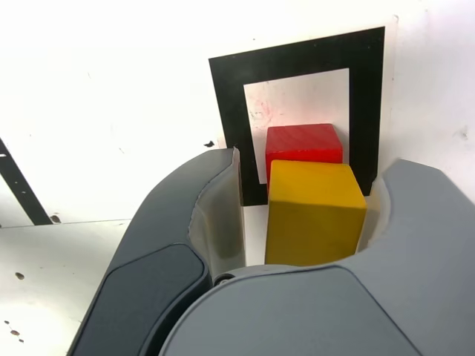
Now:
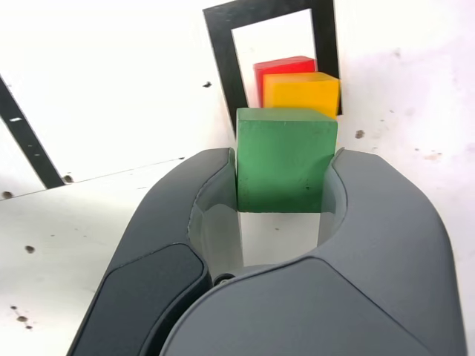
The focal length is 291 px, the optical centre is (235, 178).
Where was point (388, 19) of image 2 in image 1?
[458, 90]
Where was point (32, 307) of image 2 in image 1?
[23, 323]
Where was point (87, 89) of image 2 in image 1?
[74, 134]
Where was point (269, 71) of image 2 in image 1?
[280, 156]
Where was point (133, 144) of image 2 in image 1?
[124, 196]
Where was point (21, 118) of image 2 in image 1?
[6, 154]
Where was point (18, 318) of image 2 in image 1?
[12, 332]
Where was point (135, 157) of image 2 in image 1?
[125, 208]
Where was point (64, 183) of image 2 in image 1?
[52, 222]
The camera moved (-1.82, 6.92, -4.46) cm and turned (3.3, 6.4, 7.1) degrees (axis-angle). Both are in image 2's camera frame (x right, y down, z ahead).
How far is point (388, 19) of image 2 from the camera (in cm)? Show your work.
Match in image 1: (458, 90)
Lens distortion: small
Corrected for the turn = (458, 90) rotated by (-3.3, -6.4, -7.1) degrees = (397, 91)
Parallax in y = 91 - 19 = 72 px
Pixels from centre = 91 - 178 = -87 px
Depth = (focal length · move down - pixels from centre · move ahead) / parallax = (291 · 6.92 - (-87) · (-4.46)) / 72 = (2013.72 - 388.02) / 72 = 1625.7 / 72 = 22.6 cm
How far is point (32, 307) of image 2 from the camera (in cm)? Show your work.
Match in image 1: (23, 323)
Lens distortion: small
Corrected for the turn = (23, 323) rotated by (-3.3, -6.4, -7.1) degrees = (-16, 391)
Parallax in y = 391 - 307 = 84 px
Pixels from centre = 391 - 178 = 213 px
Depth = (focal length · move down - pixels from centre · move ahead) / parallax = (291 · 6.92 - 213 · (-4.46)) / 84 = (2013.72 - (-949.98)) / 84 = 2963.7 / 84 = 35.3 cm
